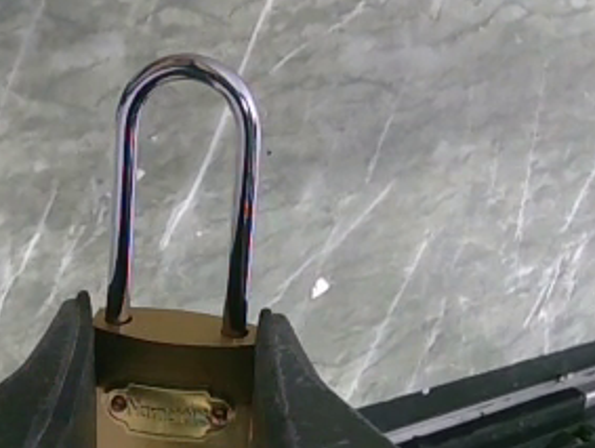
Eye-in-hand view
(1) From the viewpoint of this shot, is the desk at column 564, row 141 under 1m away? Reply YES or NO.
Solution: YES.
(2) Now determine: the surface at column 278, row 169 or the brass padlock at column 175, row 421, which is farther from the camera?
Solution: The surface at column 278, row 169.
(3) Say the depth of the surface at column 488, row 230. Report lengths in meters.
Solution: Roughly 0.406m.
(4) What's the distance from my viewpoint to the surface at column 429, row 38, in meters?
Solution: Roughly 0.340m.
(5) If you measured from the camera, would the surface at column 419, row 352 or the surface at column 247, row 74 be closer?
Solution: The surface at column 247, row 74.
(6) i need the depth for the surface at column 101, row 38
Report lengths in meters.
Solution: Roughly 0.265m.
(7) Checking: how far is the surface at column 24, row 236 from my camera right now, in meters?
Solution: Roughly 0.277m.
